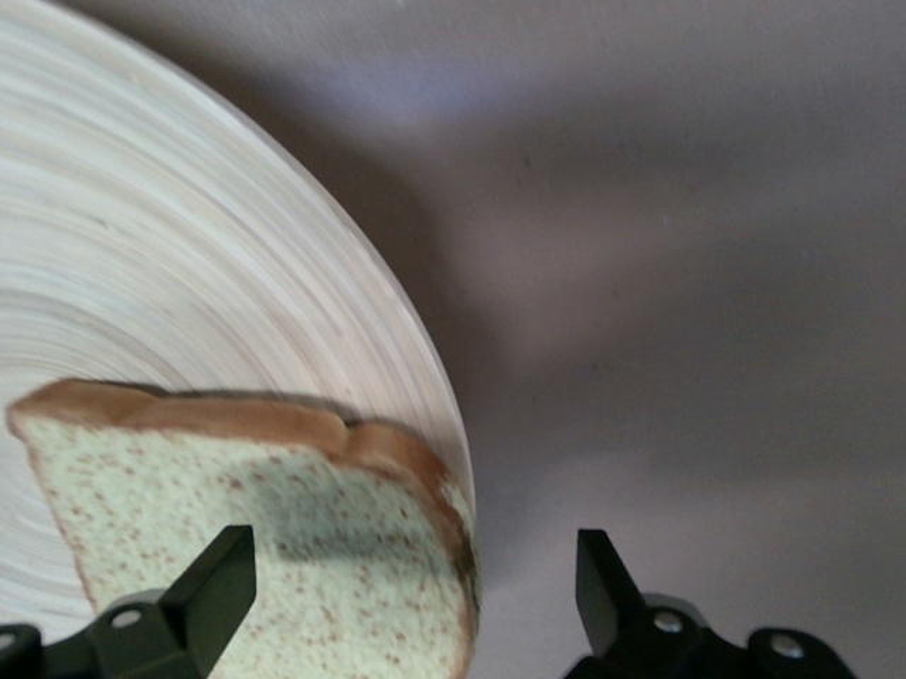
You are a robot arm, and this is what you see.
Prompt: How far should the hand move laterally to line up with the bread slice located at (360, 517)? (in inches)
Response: Left 0.6 inches.

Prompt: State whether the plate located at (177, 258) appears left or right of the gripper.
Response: Left.

